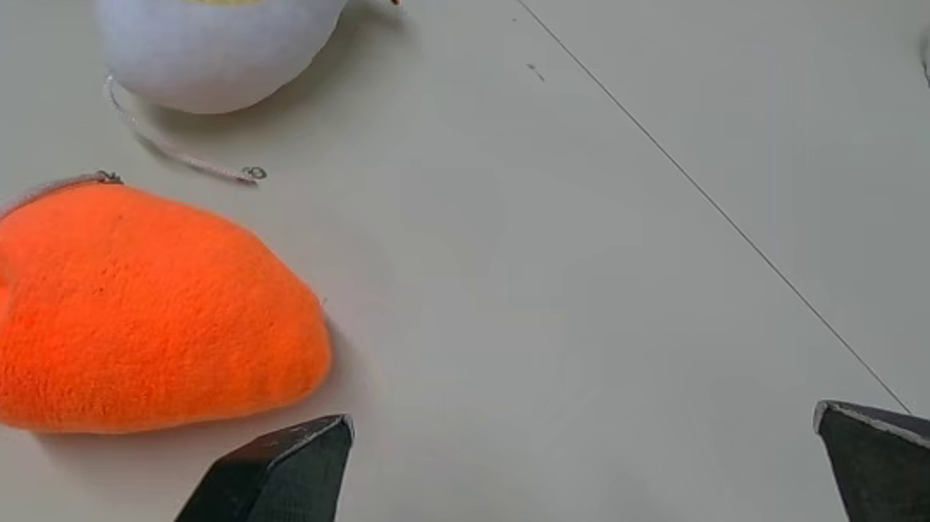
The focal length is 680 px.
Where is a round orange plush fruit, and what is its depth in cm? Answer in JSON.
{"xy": [140, 312], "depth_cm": 16.5}
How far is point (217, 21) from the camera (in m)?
0.23
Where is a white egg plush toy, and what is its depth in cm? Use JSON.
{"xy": [209, 28], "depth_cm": 22.4}
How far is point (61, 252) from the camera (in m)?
0.16
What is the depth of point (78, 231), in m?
0.17
